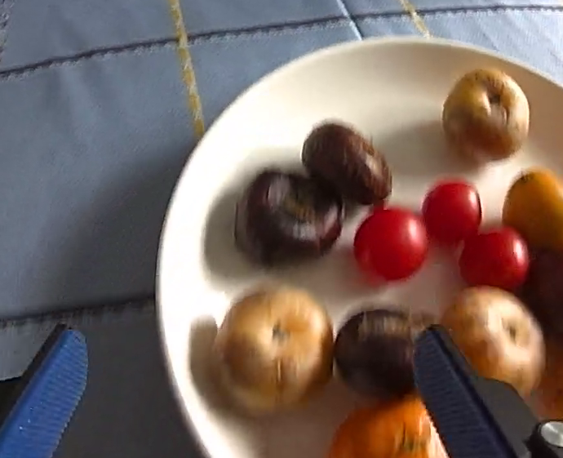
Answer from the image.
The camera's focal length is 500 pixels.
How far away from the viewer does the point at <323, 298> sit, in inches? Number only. 7.9
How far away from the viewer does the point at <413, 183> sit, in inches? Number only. 9.2
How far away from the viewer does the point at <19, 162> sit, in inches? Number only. 9.4
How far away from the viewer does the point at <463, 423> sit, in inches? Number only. 3.4
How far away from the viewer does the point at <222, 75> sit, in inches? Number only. 10.8
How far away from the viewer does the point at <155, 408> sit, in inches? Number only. 7.3
